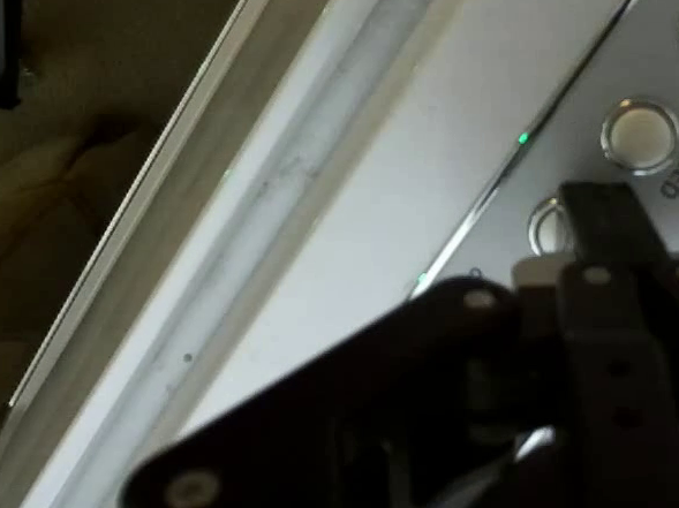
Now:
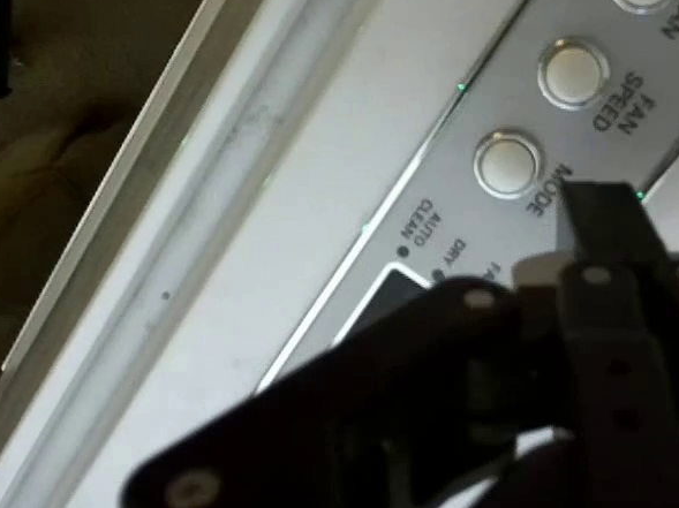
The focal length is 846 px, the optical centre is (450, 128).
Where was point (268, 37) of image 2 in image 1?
[304, 88]
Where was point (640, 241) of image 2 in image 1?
on the gripper
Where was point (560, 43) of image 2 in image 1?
[627, 103]
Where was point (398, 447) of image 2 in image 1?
on the gripper
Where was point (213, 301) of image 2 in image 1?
[241, 369]
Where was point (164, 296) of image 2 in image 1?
[186, 358]
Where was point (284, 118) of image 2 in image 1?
[319, 172]
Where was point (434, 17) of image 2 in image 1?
[488, 72]
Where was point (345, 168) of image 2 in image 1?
[387, 232]
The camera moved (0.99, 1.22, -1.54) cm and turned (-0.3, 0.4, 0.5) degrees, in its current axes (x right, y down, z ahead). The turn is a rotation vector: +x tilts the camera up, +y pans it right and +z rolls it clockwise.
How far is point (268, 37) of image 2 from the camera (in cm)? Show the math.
Same point in image 1: (304, 88)
Lens distortion: small
Without the rotation = (304, 88) rotated by (0.3, -0.4, -0.5) degrees = (298, 85)
Shift in y = 85 − 37 = 48 px
Pixels from centre = 85 − 128 = -43 px
Depth = (focal length × move down − pixels from centre × move ahead) / shift = (846 × 1.22 − (-43) × (-1.54)) / 48 = (1032.12 − 66.22) / 48 = 965.9 / 48 = 20.1 cm
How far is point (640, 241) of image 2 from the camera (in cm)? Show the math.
Same point in image 1: it moves with the camera, so can't triangulate
Estimated depth ≈ 14.2 cm
